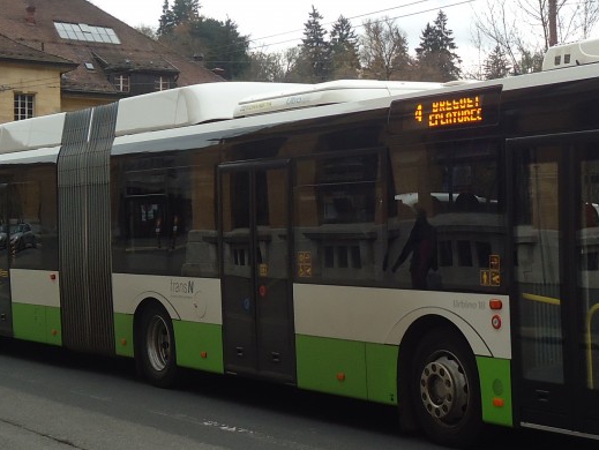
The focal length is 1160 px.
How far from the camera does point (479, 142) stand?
8.64m

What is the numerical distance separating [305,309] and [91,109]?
18.7 feet

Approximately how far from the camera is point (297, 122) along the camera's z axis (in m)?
10.9

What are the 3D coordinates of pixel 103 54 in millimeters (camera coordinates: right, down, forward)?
(-11470, -10073, 70638)

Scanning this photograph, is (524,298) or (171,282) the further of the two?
(171,282)

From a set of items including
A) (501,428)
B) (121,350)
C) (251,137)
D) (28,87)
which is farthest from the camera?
(28,87)

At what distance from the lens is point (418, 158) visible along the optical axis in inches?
366

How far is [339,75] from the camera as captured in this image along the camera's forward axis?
7592cm

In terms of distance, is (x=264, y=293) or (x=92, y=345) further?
(x=92, y=345)

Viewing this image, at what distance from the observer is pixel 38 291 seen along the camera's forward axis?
16122 mm

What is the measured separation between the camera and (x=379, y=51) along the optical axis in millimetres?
69911

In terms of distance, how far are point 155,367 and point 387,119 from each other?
5214 millimetres

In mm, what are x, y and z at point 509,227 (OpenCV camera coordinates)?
(1527, 21, 8318)

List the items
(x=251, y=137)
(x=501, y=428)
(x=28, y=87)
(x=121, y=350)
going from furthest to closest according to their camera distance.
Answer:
(x=28, y=87)
(x=121, y=350)
(x=251, y=137)
(x=501, y=428)

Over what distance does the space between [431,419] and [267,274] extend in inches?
105

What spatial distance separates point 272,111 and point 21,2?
2469 inches

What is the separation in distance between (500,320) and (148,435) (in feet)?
11.9

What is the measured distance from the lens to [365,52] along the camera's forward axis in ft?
252

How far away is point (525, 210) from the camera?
8.17 metres

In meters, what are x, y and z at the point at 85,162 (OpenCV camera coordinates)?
(-2.65, -0.79, 14.98)

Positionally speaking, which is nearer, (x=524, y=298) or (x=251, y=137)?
(x=524, y=298)

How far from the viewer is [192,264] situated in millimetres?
12591

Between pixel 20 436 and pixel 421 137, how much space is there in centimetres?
448
